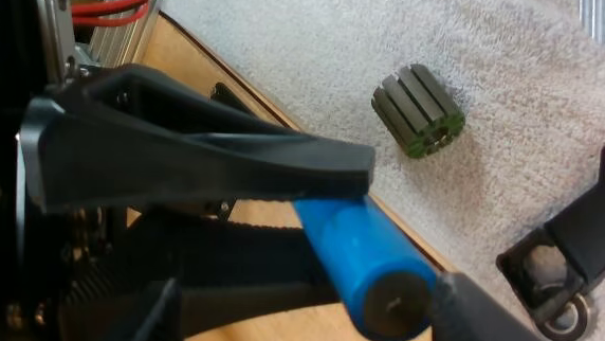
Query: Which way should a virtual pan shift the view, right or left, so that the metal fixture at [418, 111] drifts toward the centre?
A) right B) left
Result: A
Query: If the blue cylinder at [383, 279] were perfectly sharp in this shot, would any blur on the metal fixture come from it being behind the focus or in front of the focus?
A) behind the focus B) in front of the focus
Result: A
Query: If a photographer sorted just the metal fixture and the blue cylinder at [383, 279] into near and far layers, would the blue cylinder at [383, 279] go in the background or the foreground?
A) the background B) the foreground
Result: B
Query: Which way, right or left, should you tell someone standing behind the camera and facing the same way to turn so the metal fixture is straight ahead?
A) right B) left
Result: A
